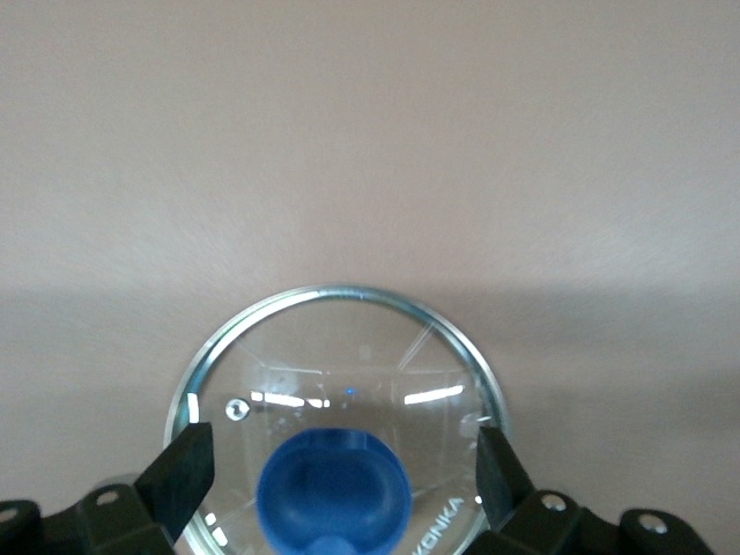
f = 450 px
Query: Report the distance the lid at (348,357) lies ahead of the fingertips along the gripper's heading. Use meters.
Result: 0.068 m from the fingertips.
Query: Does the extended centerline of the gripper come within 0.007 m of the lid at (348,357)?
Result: no
